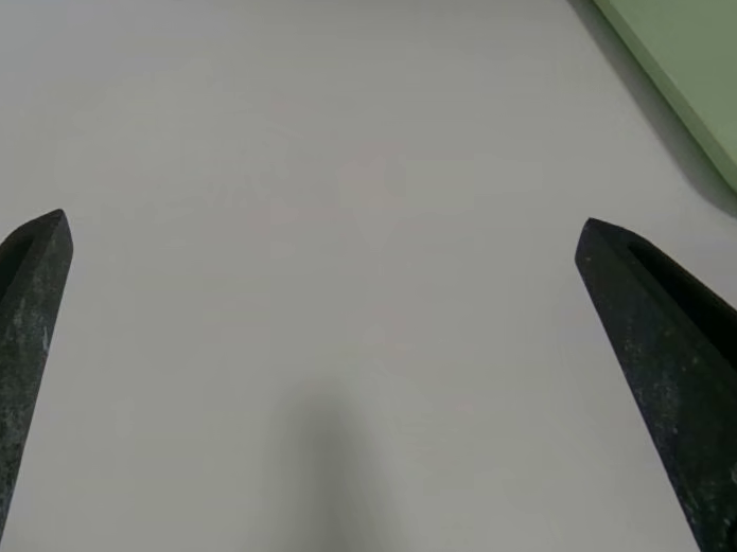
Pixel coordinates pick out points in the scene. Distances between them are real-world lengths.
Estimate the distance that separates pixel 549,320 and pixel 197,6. 26.1 cm
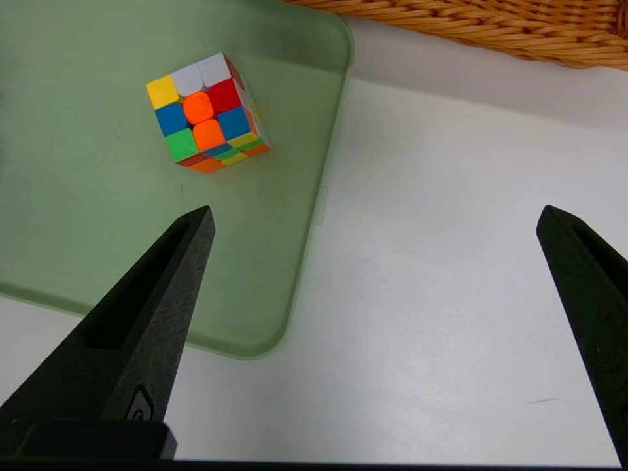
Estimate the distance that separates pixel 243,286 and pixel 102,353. 26.1 cm
